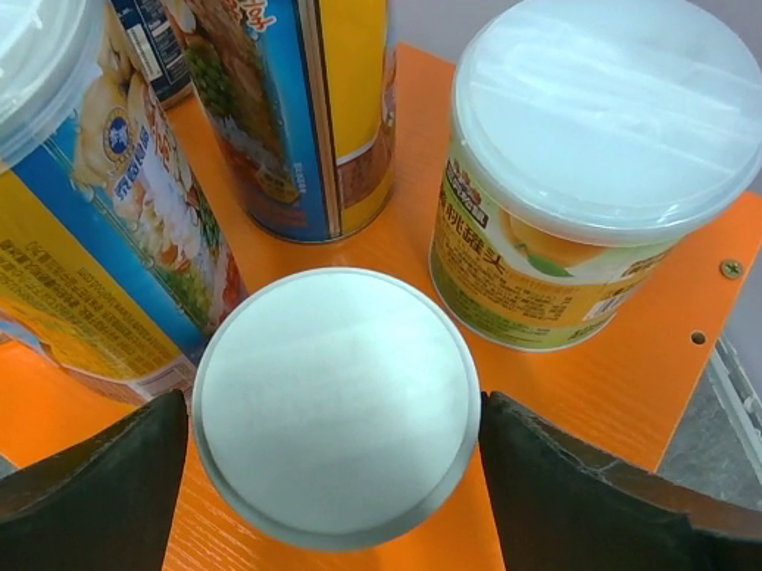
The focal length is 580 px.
Does aligning the hand with the short pale-lidded can at 603,168 involve moving right? (Y/N)
Answer: Y
The short pale-lidded can at 603,168 — how far ahead of the fingertips along the approach axis, in centimetres? Digits only.
Answer: 3.2
What's the z-distance of the short silver-lidded can at 336,380 from the camera, in centimetres? Digits only.
Answer: 12.9
